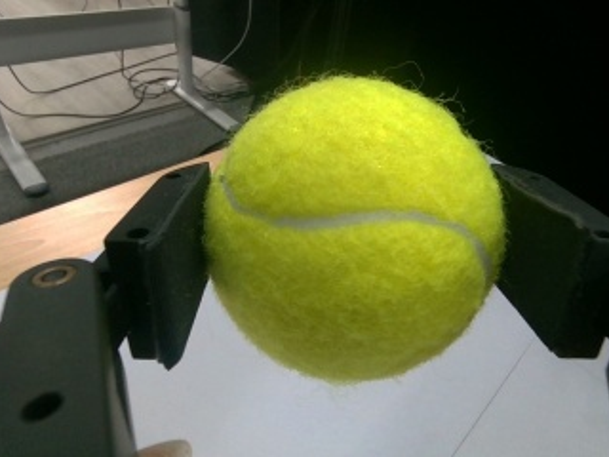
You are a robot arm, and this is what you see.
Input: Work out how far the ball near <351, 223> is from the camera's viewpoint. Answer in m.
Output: 0.076 m.
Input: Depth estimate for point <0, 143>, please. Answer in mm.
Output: 1509 mm.
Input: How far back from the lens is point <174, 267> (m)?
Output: 0.083 m.
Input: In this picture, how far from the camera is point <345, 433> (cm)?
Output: 26.5 cm.
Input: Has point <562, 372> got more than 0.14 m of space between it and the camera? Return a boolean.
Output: True
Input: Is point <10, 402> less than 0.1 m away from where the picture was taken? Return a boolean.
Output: True
